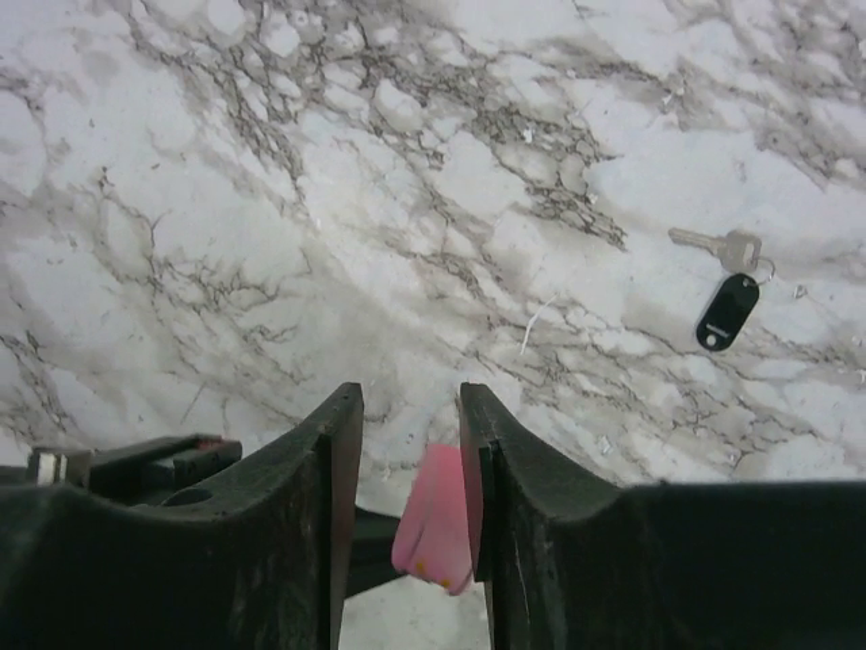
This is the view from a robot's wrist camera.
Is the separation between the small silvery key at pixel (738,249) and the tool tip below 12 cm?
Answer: no
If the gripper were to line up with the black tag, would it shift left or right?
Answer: right
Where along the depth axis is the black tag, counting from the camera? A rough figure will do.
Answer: 31 cm
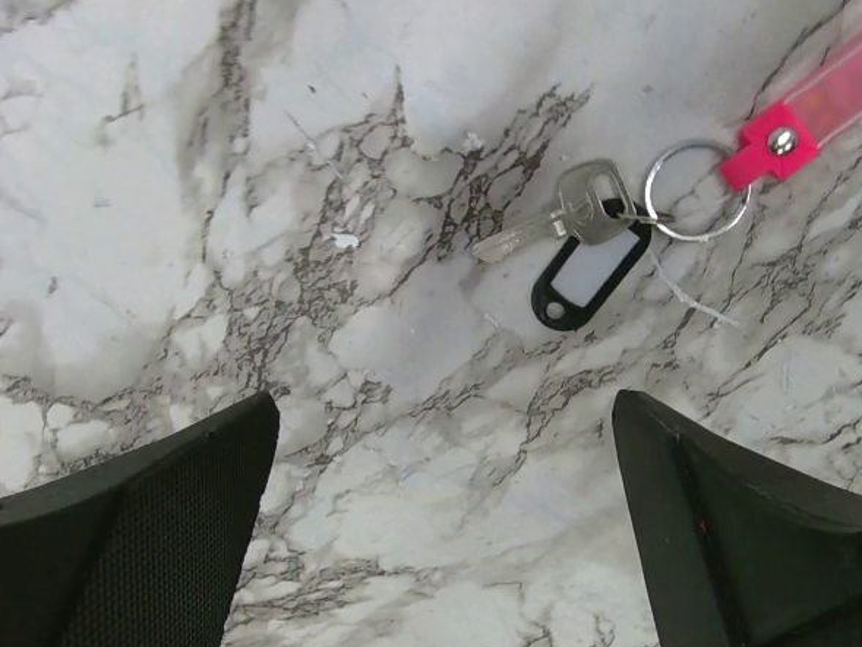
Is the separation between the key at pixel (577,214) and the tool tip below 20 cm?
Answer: yes
